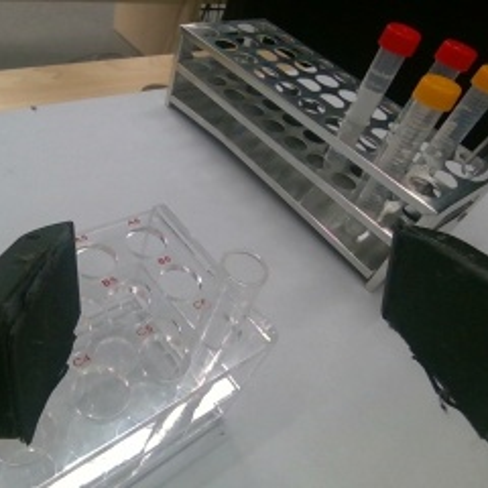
Seen from the camera, of the metal rack at column 230, row 62 and the orange cap at column 436, row 90 the further one is the metal rack.
A string stretched from the red cap at column 401, row 37 to the orange cap at column 436, row 90 would measure 49 mm.
The width across the orange cap at column 436, row 90 works out to 20 mm.
